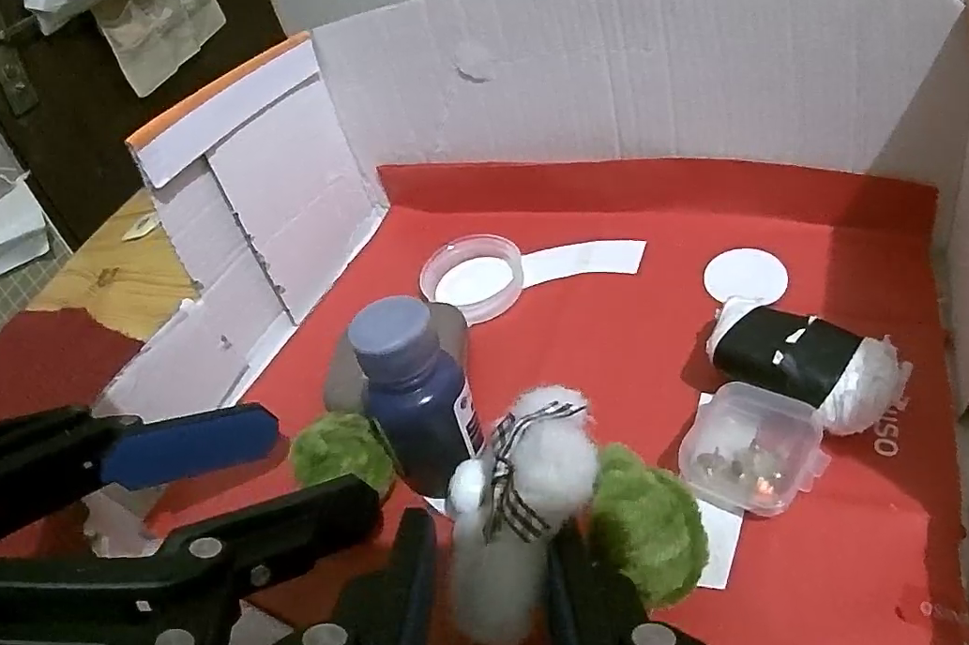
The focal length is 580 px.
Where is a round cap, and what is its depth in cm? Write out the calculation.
Pixel: (390, 334)
Edge pixels: (356, 355), (429, 323)
Apparent size = sqrt((429 - 356)^2 + (355 - 323)^2) = 80 px
True size ≈ 1.9 cm
Depth = focal length * true size / apparent size = 580 * 1.9 / 80 = 13.8 cm
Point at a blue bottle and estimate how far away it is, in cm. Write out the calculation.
Pixel: (416, 397)
Edge pixels: (372, 419), (461, 370)
Apparent size = sqrt((461 - 372)^2 + (419 - 370)^2) = 102 px
True size ≈ 2.7 cm
Depth = focal length * true size / apparent size = 580 * 2.7 / 102 = 15.4 cm
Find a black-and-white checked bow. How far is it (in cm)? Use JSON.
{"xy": [510, 511], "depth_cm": 10.3}
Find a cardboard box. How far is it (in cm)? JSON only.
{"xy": [900, 83], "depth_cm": 14.1}
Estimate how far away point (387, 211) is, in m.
0.292
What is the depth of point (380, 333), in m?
0.138
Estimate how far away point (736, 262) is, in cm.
20.2
